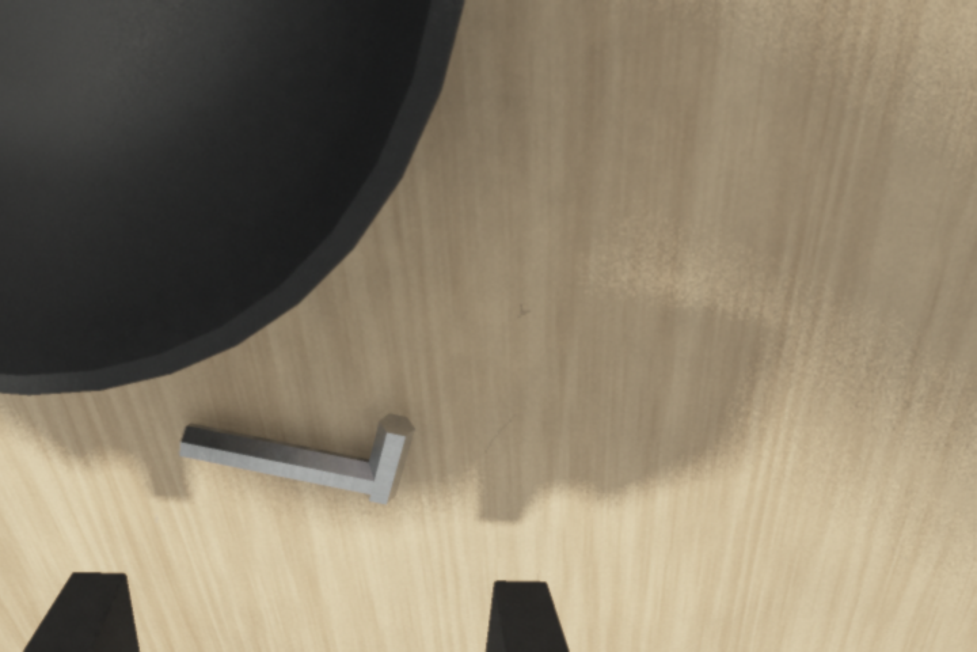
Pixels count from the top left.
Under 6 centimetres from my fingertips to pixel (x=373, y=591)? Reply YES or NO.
YES
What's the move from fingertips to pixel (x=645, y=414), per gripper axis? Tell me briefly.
6 centimetres right, 2 centimetres up and 2 centimetres forward in the gripper frame.
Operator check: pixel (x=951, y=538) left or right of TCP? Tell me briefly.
Right.
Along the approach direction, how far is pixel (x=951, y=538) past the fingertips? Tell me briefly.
Approx. 2 centimetres.
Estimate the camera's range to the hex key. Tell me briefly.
Estimated at 13 centimetres.
